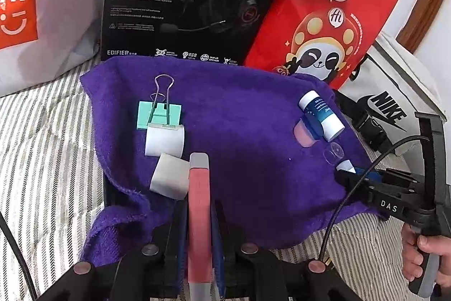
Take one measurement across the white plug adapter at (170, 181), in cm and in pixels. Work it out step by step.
Real size ≈ 3.1 cm
Endpoints: (165, 196), (179, 158)
Size in the image = √((179 − 165)² + (196 − 158)²) = 40 px
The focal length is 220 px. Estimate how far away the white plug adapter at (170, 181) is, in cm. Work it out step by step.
Distance from the camera = focal length × real size / size in the image = 220 × 3.1 / 40 = 17.1 cm
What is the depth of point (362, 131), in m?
0.343
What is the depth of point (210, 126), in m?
0.235
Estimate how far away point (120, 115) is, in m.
0.182
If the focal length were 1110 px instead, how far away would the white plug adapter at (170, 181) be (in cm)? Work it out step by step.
Distance from the camera = focal length × real size / size in the image = 1110 × 3.1 / 40 = 86.0 cm
